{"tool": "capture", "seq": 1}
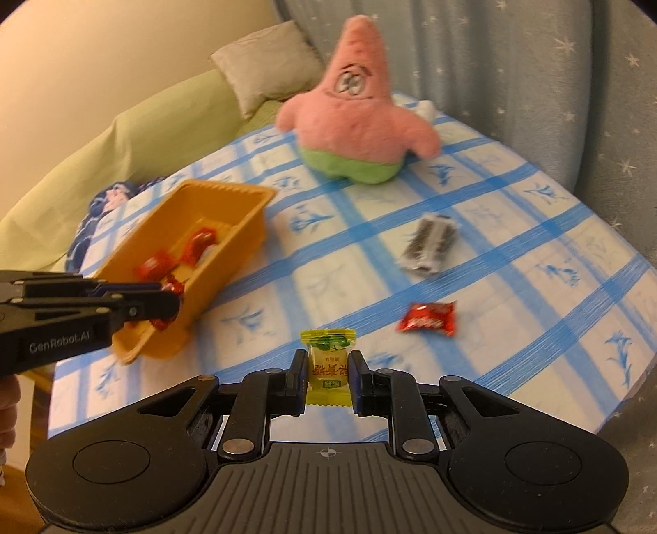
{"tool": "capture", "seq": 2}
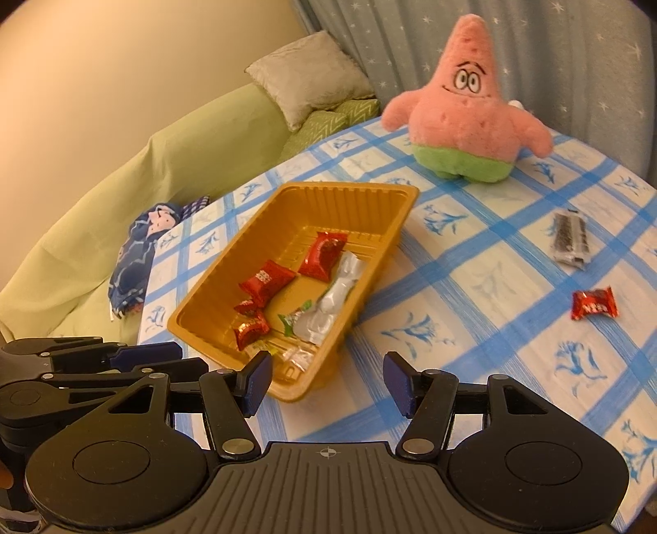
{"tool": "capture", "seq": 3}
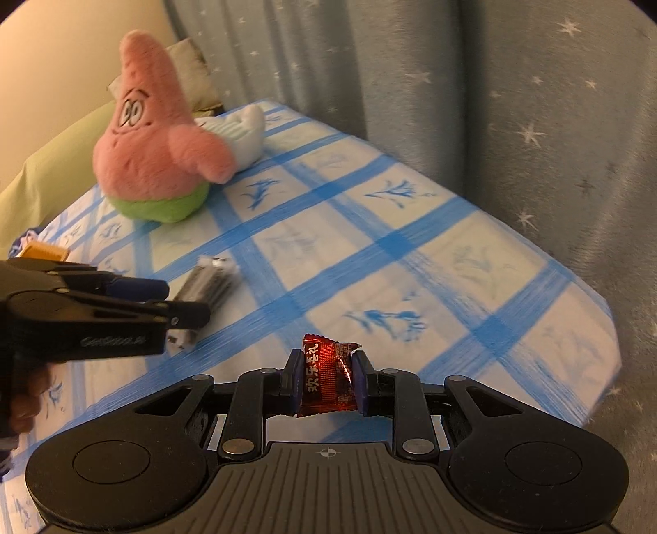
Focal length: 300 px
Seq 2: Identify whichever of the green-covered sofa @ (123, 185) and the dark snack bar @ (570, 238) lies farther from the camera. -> It would be the green-covered sofa.
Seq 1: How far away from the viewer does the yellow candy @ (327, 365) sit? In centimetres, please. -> It's roughly 14.1 cm from the lens.
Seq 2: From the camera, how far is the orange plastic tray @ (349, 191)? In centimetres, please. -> About 38.2 cm from the camera.
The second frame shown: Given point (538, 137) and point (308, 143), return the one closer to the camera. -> Pretty sure it's point (538, 137).
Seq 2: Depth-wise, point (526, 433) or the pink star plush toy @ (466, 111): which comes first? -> Point (526, 433) is in front.
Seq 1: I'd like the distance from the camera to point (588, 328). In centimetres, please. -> Close to 22.4 cm.
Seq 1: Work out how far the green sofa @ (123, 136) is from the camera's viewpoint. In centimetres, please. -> Approximately 108.9 cm.
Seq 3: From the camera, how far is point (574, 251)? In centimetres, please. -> Somewhere near 23.8 cm.
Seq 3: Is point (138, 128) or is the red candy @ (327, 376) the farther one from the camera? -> Point (138, 128) is farther.
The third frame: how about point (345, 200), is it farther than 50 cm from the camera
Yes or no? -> No
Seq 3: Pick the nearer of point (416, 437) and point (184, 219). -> Point (416, 437) is the nearer one.
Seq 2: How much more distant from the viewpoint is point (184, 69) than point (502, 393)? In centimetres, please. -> It's 103.7 cm deeper.
